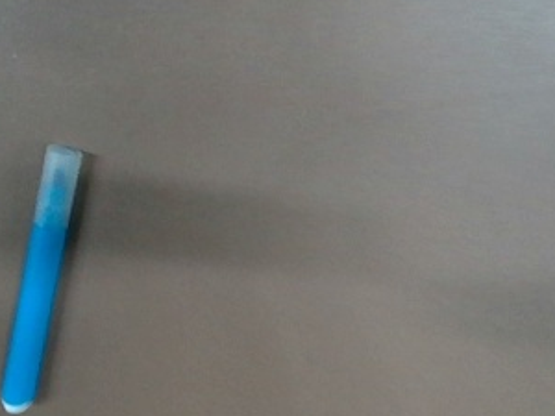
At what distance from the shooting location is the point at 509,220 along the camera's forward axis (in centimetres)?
30.3

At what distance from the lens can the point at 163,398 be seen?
34.1cm

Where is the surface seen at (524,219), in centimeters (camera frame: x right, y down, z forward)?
(10.2, 0.4, 30.2)

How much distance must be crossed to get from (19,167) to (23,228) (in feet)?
0.094

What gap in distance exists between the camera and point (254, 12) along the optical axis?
0.942 feet

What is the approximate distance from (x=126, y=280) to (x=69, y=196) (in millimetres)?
46

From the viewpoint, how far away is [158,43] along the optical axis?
0.294m

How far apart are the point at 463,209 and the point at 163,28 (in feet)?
0.478

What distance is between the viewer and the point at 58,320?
334 mm

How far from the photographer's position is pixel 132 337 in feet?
1.095

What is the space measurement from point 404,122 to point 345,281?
7.4 centimetres

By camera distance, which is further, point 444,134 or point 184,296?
point 184,296

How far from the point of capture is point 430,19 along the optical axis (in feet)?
0.927

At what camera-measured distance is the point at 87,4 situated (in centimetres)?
29.1

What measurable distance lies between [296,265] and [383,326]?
48mm

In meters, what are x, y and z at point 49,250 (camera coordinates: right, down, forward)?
(-0.102, 0.019, 0.316)

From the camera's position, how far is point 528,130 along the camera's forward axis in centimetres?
29.2

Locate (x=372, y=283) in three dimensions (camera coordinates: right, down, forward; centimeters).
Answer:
(4.1, 3.3, 31.6)

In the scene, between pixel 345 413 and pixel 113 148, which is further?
pixel 345 413

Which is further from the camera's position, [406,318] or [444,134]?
[406,318]

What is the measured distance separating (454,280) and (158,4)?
0.171 m
